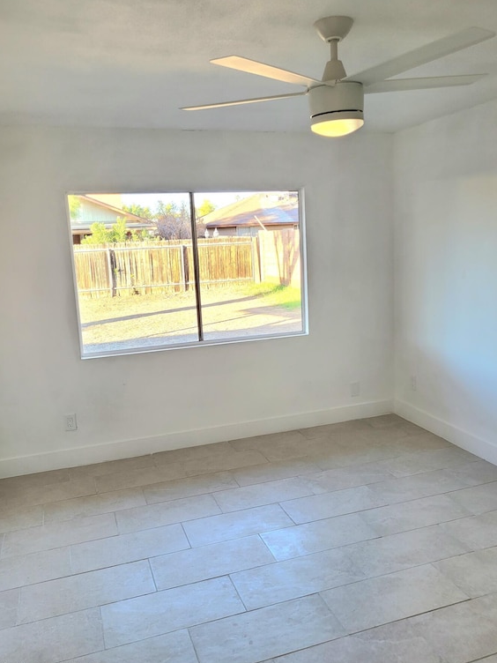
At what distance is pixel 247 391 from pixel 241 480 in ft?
2.88

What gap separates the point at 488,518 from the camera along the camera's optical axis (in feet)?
9.37

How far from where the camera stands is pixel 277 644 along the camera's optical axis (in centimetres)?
205

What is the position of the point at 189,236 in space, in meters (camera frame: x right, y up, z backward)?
(-0.44, 0.72, -3.93)

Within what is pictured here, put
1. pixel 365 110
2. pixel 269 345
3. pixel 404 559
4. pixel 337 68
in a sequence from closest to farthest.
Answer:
pixel 337 68
pixel 404 559
pixel 365 110
pixel 269 345

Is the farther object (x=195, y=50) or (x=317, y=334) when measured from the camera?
(x=317, y=334)

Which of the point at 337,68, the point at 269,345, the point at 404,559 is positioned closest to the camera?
the point at 337,68

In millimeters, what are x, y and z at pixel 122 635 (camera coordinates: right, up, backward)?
(-516, -1247, -2143)

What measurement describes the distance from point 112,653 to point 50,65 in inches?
97.7

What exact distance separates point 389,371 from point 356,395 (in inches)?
14.7

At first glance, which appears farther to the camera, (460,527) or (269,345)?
(269,345)

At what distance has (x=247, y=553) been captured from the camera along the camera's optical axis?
2670mm

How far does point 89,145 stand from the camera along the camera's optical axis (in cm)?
356

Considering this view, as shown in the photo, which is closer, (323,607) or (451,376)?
(323,607)

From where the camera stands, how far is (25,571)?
8.51 feet

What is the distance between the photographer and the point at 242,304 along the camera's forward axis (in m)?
4.19

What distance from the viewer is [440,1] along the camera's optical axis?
1.85 metres

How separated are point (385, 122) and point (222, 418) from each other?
2.56 metres

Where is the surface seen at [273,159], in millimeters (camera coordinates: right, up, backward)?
(194, 1329, -4000)

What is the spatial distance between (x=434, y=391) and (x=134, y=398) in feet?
7.67

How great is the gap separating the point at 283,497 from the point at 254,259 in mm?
1862

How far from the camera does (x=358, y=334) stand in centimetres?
442

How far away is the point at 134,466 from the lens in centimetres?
375
